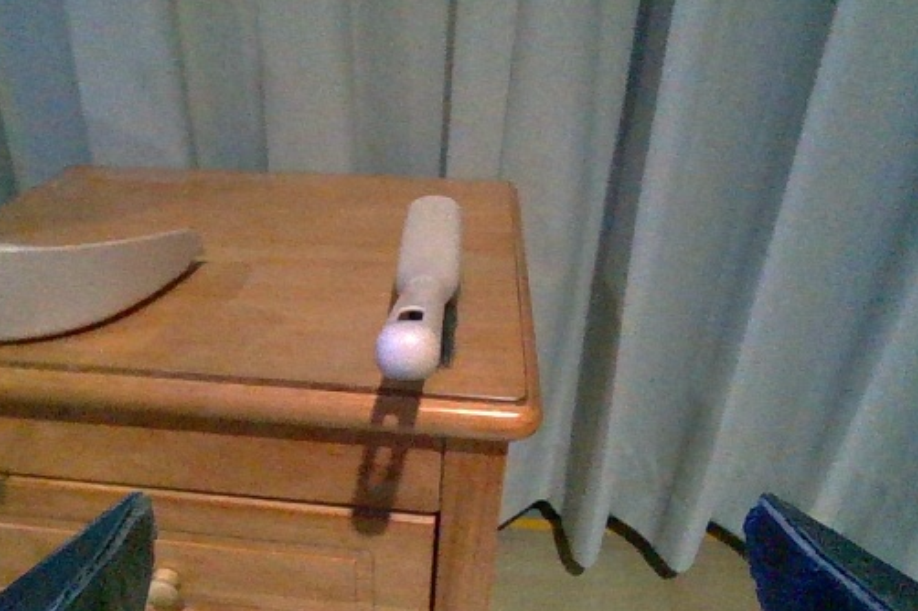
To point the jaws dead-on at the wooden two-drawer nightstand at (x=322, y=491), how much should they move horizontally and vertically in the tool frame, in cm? left 4.8cm, down 22.9cm
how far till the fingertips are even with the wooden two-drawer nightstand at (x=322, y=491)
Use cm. ~27.6cm
